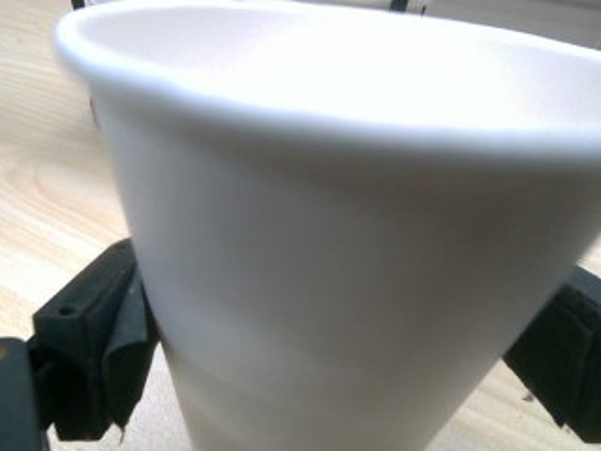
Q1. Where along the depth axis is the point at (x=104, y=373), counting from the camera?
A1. 60 mm

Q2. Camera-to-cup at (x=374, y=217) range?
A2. 41 mm

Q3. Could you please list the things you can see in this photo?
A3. I can see a white cup, black gripper fingers on either side of it, and a light wood-grain surface.

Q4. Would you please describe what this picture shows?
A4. The picture shows a close-up of a plain white cup between the black fingers of a gripper, above a light wood-grain surface.

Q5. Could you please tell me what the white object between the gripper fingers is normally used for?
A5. It is a cup, which is normally used for holding drinks.

